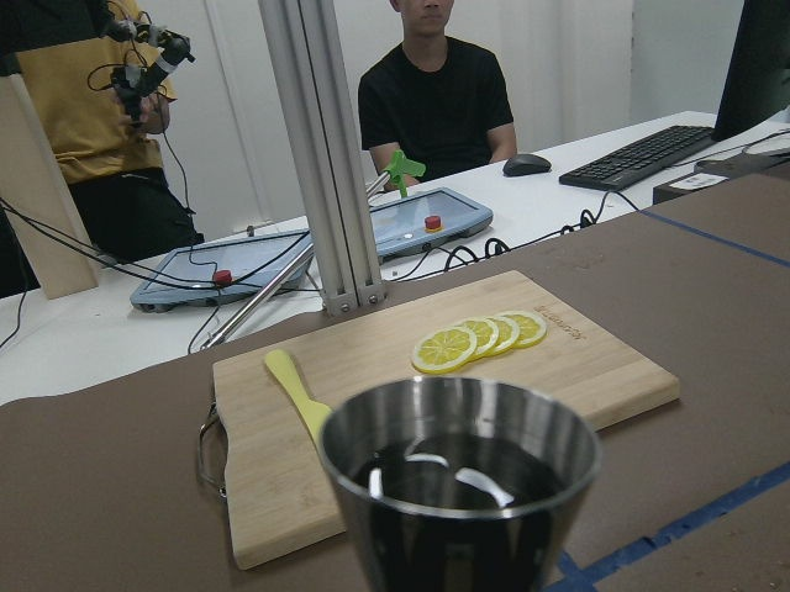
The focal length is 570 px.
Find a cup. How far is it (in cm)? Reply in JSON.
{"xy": [462, 477], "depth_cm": 12.5}
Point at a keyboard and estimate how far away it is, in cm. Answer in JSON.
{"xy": [632, 163], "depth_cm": 120.3}
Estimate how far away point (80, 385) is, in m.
0.787
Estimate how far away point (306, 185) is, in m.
0.554
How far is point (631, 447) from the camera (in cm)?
39.3
